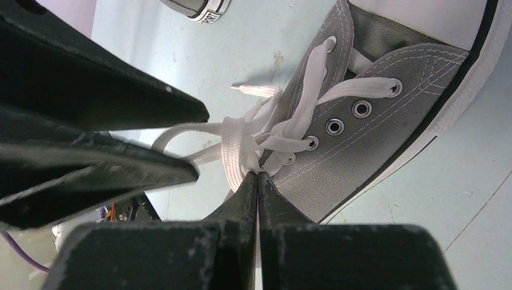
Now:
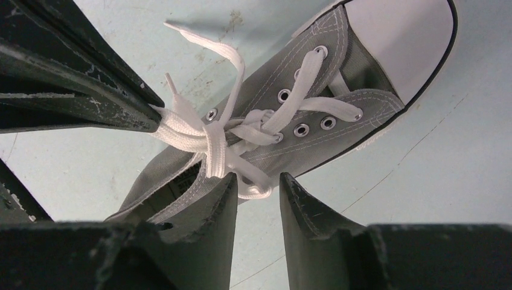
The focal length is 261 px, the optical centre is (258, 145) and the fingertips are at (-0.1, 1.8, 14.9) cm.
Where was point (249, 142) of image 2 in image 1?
[278, 151]
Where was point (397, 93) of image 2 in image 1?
[440, 40]
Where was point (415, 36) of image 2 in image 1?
out of view
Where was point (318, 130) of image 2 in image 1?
[355, 121]
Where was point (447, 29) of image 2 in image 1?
out of view
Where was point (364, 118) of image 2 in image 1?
[409, 88]
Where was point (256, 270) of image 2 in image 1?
out of view
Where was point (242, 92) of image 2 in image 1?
[276, 111]
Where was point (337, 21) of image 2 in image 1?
[337, 7]
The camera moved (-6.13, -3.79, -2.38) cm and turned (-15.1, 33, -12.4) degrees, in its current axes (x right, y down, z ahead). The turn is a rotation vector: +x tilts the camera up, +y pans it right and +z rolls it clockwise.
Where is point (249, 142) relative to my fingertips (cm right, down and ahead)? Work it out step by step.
Same point in image 1: (278, 151)
Lens distortion: small
Corrected for the turn = (278, 151) rotated by (15.1, -33, 12.4) degrees = (120, 62)
Disparity in x = 120 - 249 = -129 px
Pixels from centre = 120 - 258 = -138 px
Depth = (focal length * move right - pixels from centre * move ahead) / disparity = (261 * (-6.13) - (-138) * (-2.38)) / (-129) = (-1599.93 - 328.44) / (-129) = -1928.37 / (-129) = 14.9 cm
Right of the camera = (x - centre x) * depth / focal length = (249 - 258) * 14.9 / 261 = -0.5 cm
Down from the camera = (y - centre y) * depth / focal length = (142 - 145) * 14.9 / 261 = -0.2 cm
From the fingertips = (right, down, depth) - fingertips = (-0.5, -0.2, 14.9) - (-0.1, 1.8, 14.9) = (-0.4, -2.0, 0.0) cm
Between the fingers? no
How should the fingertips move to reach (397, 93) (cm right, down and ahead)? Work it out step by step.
Same point in image 1: (440, 40)
Lens distortion: small
Corrected for the turn = (440, 40) rotated by (15.1, -33, 12.4) degrees = (298, 7)
Disparity in x = 298 - 397 = -99 px
Pixels from centre = 298 - 258 = 40 px
Depth = (focal length * move right - pixels from centre * move ahead) / disparity = (261 * (-6.13) - 40 * (-2.38)) / (-99) = (-1599.93 - (-95.2)) / (-99) = -1504.73 / (-99) = 15.2 cm
Right of the camera = (x - centre x) * depth / focal length = (397 - 258) * 15.2 / 261 = 8.1 cm
Down from the camera = (y - centre y) * depth / focal length = (93 - 145) * 15.2 / 261 = -3.0 cm
From the fingertips = (right, down, depth) - fingertips = (8.1, -3.0, 15.2) - (-0.1, 1.8, 14.9) = (8.2, -4.8, 0.3) cm
Between the fingers? no
